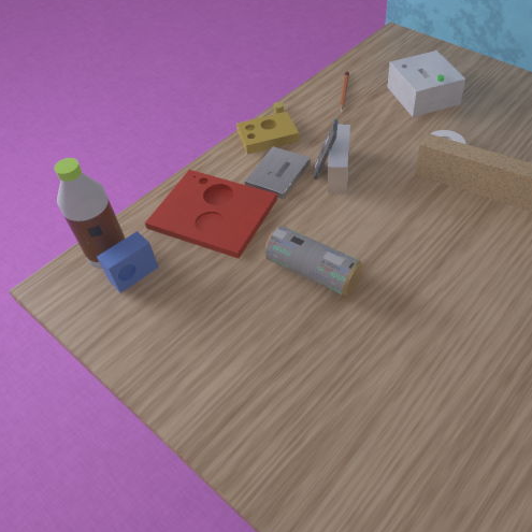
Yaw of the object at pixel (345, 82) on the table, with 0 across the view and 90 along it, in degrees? 80
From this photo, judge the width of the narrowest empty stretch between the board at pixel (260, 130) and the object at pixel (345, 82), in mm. 98
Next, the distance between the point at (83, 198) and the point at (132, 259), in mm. 104
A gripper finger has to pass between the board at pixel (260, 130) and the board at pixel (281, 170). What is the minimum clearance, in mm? 12
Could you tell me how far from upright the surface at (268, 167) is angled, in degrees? 90
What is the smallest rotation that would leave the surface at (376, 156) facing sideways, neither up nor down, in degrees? 90
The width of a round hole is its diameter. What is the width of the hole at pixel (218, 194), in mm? 49
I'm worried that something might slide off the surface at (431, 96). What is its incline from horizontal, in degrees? 90
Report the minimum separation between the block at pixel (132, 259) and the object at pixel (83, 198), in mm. 17
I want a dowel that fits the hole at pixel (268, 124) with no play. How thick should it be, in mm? 29
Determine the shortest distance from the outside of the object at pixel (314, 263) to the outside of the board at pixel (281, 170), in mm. 94
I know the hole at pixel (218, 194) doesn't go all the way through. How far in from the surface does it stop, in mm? 11
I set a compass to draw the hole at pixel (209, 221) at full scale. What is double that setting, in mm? 45
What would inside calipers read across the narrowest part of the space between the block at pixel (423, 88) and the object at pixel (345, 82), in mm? 77
